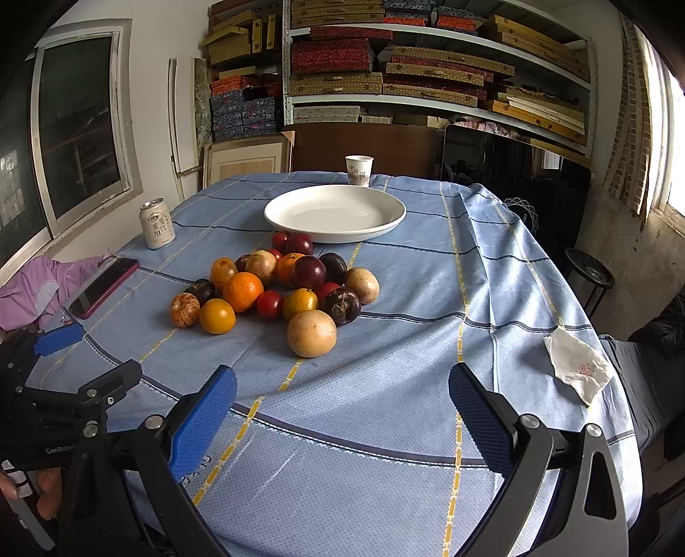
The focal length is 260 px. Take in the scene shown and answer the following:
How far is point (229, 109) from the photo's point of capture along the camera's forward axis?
4.457ft

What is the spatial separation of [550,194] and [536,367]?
1.448 m

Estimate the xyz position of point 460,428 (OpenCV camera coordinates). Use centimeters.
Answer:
(9.2, 10.8, 17.5)

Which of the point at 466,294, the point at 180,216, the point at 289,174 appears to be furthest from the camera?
the point at 289,174

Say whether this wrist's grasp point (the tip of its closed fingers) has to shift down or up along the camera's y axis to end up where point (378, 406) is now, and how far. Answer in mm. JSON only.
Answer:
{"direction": "down", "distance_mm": 54}

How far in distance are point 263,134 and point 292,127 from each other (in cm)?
20.8

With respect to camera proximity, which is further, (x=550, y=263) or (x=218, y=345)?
(x=550, y=263)

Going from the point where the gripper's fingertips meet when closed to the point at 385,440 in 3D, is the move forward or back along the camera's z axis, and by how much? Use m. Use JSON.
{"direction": "forward", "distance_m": 0.042}

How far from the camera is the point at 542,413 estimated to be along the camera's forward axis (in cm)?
17.5

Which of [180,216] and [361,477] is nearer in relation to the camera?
[361,477]

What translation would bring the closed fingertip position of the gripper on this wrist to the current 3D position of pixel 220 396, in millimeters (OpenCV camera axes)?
(-50, 5, -38)

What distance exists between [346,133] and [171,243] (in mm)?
1232

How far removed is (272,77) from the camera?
1486 millimetres

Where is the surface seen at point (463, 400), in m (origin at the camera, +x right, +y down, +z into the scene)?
(0.047, 0.043, 0.091)

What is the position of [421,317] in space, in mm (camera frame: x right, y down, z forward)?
(86, 28, 287)

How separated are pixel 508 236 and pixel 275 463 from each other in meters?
0.522

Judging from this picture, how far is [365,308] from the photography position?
0.300 meters

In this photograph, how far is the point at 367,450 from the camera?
0.164 metres

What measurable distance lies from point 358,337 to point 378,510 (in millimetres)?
167

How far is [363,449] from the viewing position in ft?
0.539

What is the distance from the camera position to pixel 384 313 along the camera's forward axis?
294 mm

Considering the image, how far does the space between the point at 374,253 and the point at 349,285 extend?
0.395 feet

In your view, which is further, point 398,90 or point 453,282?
point 398,90

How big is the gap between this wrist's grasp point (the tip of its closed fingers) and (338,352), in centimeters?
11.9

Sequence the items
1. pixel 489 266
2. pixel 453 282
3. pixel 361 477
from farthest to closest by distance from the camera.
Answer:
pixel 489 266 > pixel 453 282 > pixel 361 477

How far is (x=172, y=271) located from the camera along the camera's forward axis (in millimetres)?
364

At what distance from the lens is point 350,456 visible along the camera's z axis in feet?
0.524
